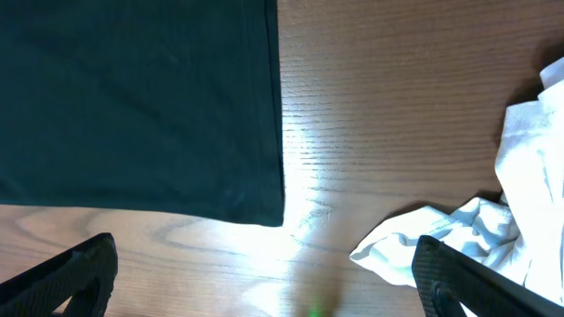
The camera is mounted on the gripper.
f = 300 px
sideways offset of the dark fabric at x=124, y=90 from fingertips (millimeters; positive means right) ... -117
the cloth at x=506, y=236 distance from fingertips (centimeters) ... 22.9
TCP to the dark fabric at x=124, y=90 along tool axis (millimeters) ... 176
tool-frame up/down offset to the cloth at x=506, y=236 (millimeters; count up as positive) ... -84
